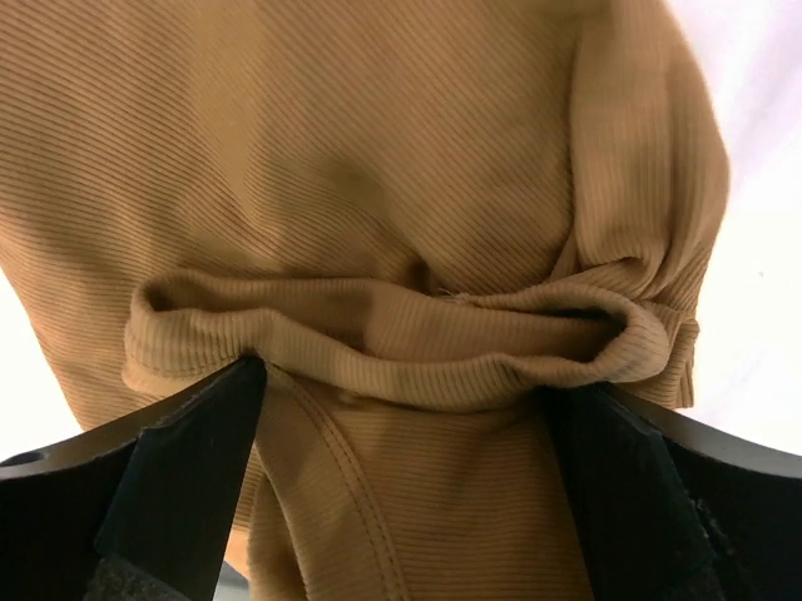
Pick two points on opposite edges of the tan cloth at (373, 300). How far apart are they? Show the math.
Real size ≈ 17.0 cm
Edge pixels: (21, 300), (697, 300)
Apparent size = 697 - 21 = 676 px
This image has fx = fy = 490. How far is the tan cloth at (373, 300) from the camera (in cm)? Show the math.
Distance = focal length × real size / apparent size = 490 × 17.0 / 676 = 12.3 cm
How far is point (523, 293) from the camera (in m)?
0.116
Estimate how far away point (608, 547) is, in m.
0.107
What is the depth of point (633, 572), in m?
0.096
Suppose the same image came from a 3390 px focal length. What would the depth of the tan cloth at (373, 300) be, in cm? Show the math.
Distance = focal length × real size / apparent size = 3390 × 17.0 / 676 = 85.3 cm
